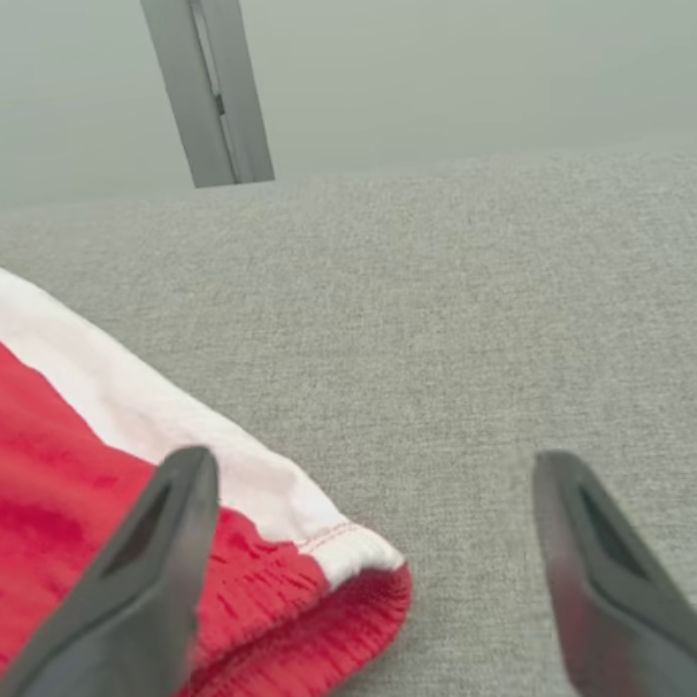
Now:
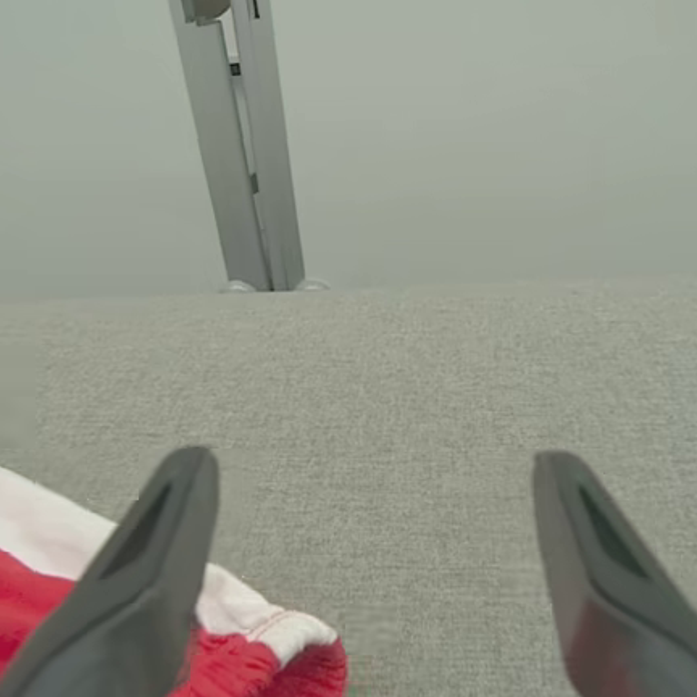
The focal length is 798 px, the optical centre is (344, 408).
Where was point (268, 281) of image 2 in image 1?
[234, 180]
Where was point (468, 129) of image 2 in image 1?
[436, 11]
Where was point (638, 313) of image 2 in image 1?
[618, 171]
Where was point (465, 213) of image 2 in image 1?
[438, 103]
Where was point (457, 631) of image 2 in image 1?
[434, 482]
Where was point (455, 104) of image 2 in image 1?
out of view
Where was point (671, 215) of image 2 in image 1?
[653, 91]
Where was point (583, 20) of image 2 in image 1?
out of view
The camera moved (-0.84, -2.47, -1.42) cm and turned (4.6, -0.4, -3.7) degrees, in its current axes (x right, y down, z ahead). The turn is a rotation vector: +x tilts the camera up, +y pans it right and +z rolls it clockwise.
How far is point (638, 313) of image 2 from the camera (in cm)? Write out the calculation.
Match in image 1: (618, 171)
Lens distortion: small
Corrected for the turn = (618, 171) rotated by (-4.6, 0.4, 3.7) degrees = (631, 257)
Shift in y = 257 - 313 = -56 px
Pixels from centre = 257 - 408 = -151 px
Depth = (focal length × move down - pixels from centre × move ahead) / shift = (798 × (-2.47) - (-151) × (-1.42)) / (-56) = (-1971.06 - 214.42) / (-56) = -2185.48 / (-56) = 39.0 cm
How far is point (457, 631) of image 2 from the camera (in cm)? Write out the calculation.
Match in image 1: (434, 482)
Lens distortion: small
Corrected for the turn = (434, 482) rotated by (-4.6, 0.4, 3.7) degrees = (434, 553)
Shift in y = 553 - 631 = -78 px
Pixels from centre = 553 - 408 = 145 px
Depth = (focal length × move down - pixels from centre × move ahead) / shift = (798 × (-2.47) - 145 × (-1.42)) / (-78) = (-1971.06 - (-205.9)) / (-78) = -1765.16 / (-78) = 22.6 cm
